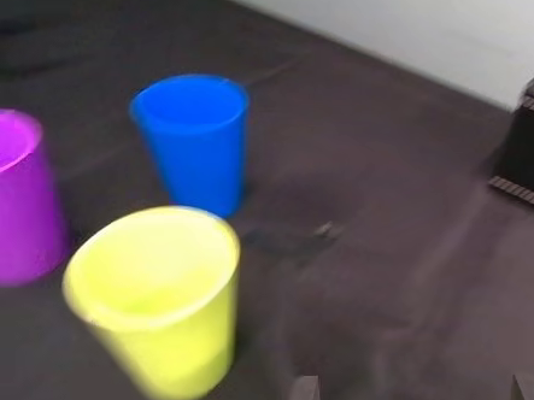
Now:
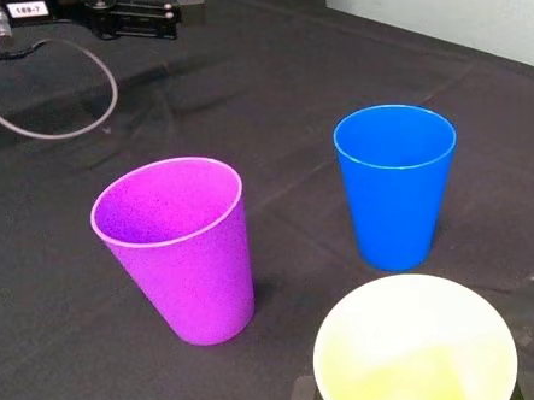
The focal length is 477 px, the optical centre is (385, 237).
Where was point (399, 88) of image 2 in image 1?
[241, 64]
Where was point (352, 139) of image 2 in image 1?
[155, 104]
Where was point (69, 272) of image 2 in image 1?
out of view
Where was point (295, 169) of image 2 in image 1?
[126, 133]
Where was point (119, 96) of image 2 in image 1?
out of view
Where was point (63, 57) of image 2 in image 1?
out of view
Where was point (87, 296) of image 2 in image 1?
out of view
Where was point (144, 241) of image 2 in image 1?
out of view
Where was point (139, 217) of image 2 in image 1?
out of view
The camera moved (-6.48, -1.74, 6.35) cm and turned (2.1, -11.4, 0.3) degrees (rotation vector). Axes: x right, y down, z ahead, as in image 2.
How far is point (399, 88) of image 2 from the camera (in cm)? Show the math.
Match in image 1: (241, 64)
Lens distortion: small
With the camera's turn undone = (241, 64) rotated by (-2.1, 11.4, -0.3) degrees = (340, 90)
Parallax in x = 340 - 399 = -59 px
Pixels from centre = 340 - 385 = -45 px
Depth = (focal length · move right - pixels from centre · move ahead) / parallax = (477 · (-6.48) - (-45) · 6.35) / (-59) = (-3090.96 - (-285.75)) / (-59) = -2805.21 / (-59) = 47.5 cm
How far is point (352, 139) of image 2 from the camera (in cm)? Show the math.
Match in image 1: (155, 104)
Lens distortion: small
With the camera's turn undone = (155, 104) rotated by (-2.1, 11.4, -0.3) degrees = (264, 132)
Parallax in x = 264 - 352 = -88 px
Pixels from centre = 264 - 385 = -121 px
Depth = (focal length · move right - pixels from centre · move ahead) / parallax = (477 · (-6.48) - (-121) · 6.35) / (-88) = (-3090.96 - (-768.35)) / (-88) = -2322.61 / (-88) = 26.4 cm
